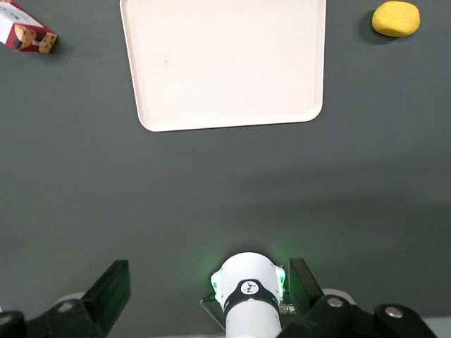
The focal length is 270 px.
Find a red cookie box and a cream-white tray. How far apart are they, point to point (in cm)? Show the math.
Red cookie box: at (24, 34), depth ≈ 42.2 cm
Cream-white tray: at (215, 63), depth ≈ 51.6 cm
Gap in the image plane ≈ 29.2 cm
Depth gap = 51.6 - 42.2 = 9.4 cm
Straight-line distance = sqrt(gap in the image plane^2 + depth gap^2) = sqrt(29.2^2 + 9.4^2) = 30.7 cm
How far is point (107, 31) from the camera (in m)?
0.499
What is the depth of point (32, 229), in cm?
62.7
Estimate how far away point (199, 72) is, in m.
0.522
